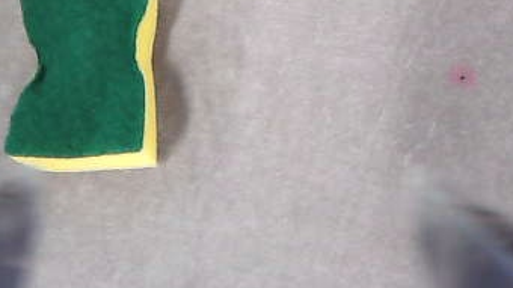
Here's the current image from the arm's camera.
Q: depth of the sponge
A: 31.0 cm
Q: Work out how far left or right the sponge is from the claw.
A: left: 6.4 cm
